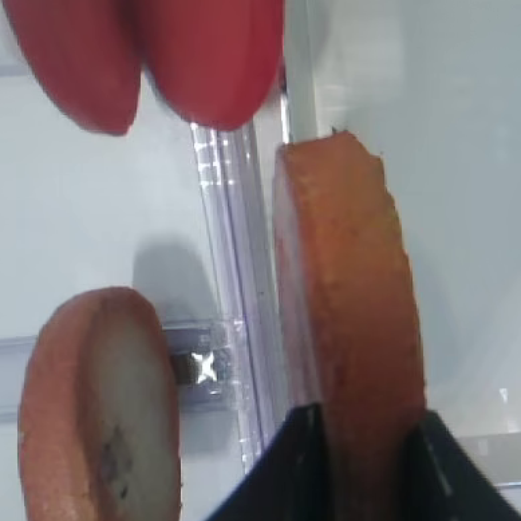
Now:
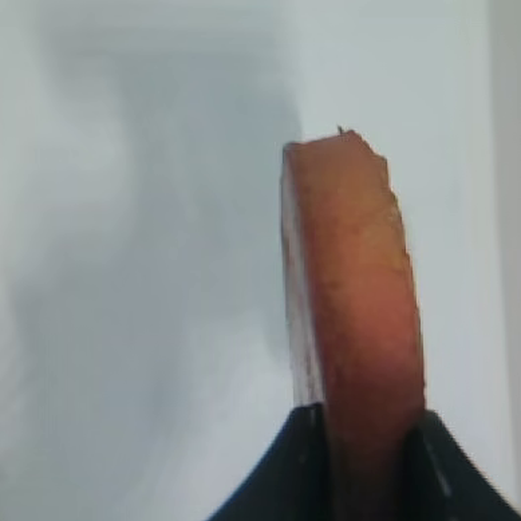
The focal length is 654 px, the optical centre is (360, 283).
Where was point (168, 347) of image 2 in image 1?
out of view
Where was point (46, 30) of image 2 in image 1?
out of view
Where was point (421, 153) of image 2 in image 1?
out of view
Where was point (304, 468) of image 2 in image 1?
on the gripper
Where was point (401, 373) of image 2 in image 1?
moved
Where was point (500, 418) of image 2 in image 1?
out of view
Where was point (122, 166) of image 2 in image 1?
out of view
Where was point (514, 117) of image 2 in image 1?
out of view
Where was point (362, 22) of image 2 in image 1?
out of view
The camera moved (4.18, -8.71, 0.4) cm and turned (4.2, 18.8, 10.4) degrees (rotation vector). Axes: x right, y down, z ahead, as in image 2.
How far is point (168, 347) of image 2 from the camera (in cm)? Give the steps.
Same point in image 1: out of view, so can't triangulate
Depth: about 23.9 cm
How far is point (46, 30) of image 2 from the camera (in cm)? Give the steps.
Same point in image 1: out of view, so can't triangulate
Depth: about 20.6 cm
